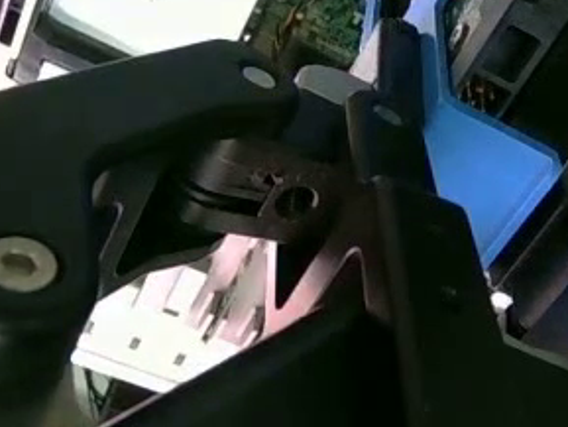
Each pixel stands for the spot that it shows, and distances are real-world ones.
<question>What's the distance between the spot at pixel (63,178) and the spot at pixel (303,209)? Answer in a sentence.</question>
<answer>In the real scene, the spot at pixel (63,178) and the spot at pixel (303,209) are separated by 43 millimeters, point to point.</answer>
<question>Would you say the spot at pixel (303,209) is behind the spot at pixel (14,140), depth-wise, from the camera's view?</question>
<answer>yep</answer>
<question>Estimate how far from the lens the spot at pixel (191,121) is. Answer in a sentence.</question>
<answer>The z-distance from the camera to the spot at pixel (191,121) is 98 millimeters.</answer>
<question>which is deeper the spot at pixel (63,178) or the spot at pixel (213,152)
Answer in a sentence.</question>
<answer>Comparing the spot at pixel (63,178) with the spot at pixel (213,152), the object at greater depth is the spot at pixel (213,152).</answer>
